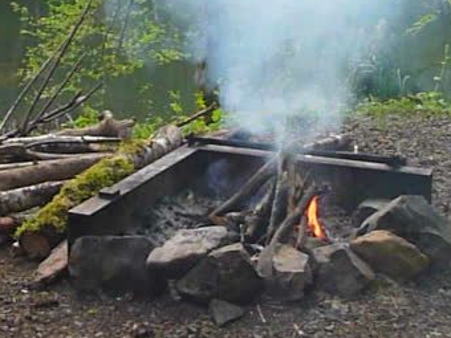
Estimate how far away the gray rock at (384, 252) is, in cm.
330.9
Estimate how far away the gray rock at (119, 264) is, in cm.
329.3
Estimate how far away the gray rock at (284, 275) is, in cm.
318.4
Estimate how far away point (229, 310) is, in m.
3.074
